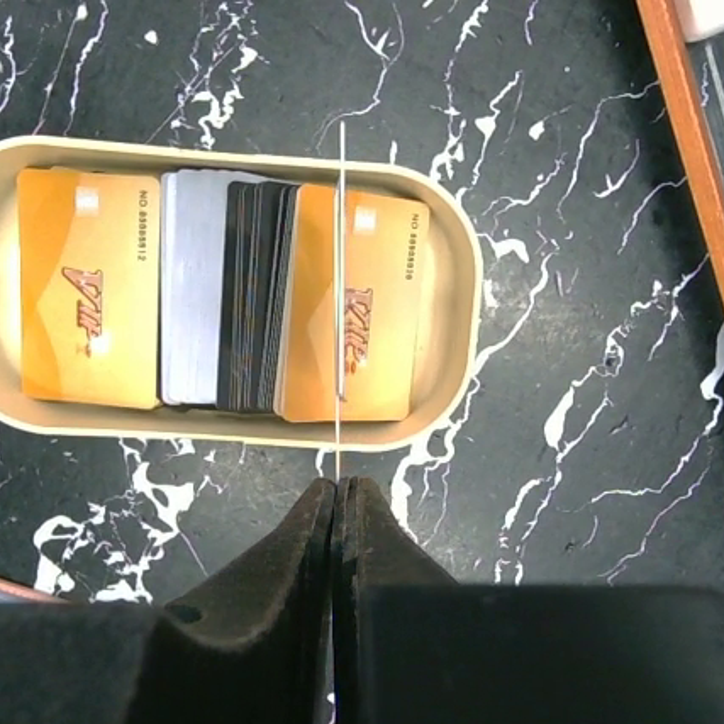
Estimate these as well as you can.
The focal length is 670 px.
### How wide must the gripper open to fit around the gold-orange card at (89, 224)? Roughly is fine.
5 cm

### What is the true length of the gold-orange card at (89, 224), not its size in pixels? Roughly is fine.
8 cm

